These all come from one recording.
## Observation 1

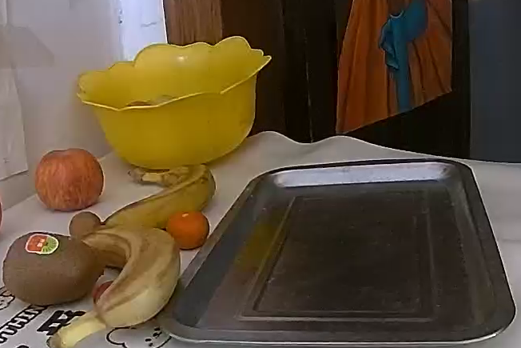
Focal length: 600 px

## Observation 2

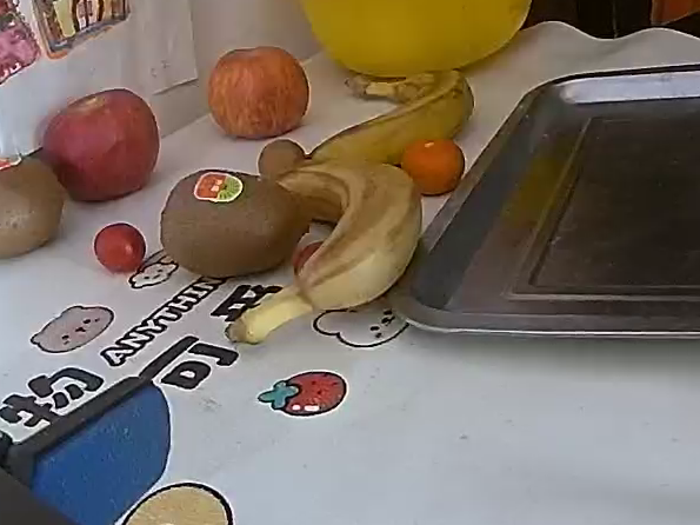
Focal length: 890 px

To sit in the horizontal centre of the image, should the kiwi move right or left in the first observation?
Right
